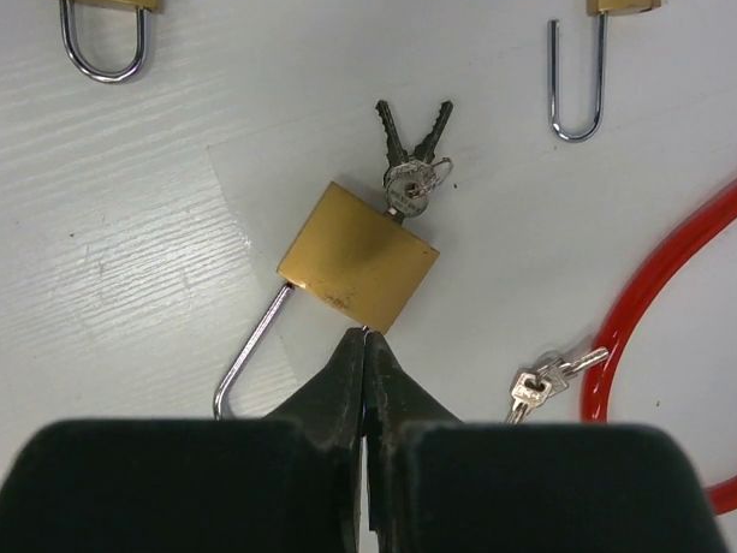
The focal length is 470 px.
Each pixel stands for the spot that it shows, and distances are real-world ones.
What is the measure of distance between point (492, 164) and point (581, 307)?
0.290 feet

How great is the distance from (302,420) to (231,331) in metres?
0.143

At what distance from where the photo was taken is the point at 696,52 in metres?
0.221

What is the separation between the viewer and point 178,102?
0.189 metres

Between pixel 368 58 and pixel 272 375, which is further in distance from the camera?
pixel 272 375

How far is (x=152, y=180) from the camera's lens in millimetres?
193

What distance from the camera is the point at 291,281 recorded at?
19.9 centimetres

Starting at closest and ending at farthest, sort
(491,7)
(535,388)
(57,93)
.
(57,93) < (491,7) < (535,388)

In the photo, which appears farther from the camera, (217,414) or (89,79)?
(217,414)

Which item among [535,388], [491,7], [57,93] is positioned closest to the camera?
[57,93]

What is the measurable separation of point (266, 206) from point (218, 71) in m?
0.057

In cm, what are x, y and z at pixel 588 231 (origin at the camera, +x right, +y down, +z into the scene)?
(10.9, -2.2, 23.2)

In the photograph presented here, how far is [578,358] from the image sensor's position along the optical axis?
0.786ft

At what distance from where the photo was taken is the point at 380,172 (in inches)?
8.21

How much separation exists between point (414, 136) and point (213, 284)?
0.110 m

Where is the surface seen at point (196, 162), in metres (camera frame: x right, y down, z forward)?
(-0.071, -0.047, 0.195)

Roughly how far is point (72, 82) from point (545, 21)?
19.8 cm

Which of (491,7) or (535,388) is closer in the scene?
(491,7)

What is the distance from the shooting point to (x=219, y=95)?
191mm

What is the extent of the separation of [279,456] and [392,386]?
0.065m

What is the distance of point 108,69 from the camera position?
182mm

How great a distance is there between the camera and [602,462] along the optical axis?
1.28 inches

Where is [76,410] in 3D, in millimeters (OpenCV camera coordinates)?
(-131, 60, 208)
